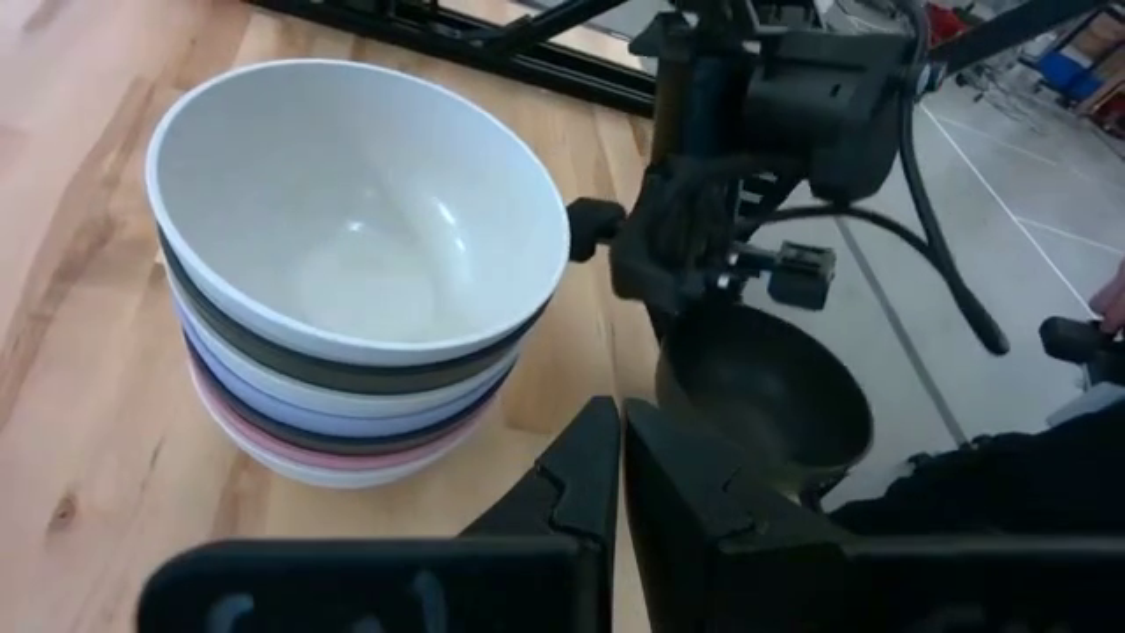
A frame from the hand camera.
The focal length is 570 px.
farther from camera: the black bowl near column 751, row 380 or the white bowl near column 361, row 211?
the black bowl
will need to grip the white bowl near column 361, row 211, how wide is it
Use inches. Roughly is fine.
roughly 6 in
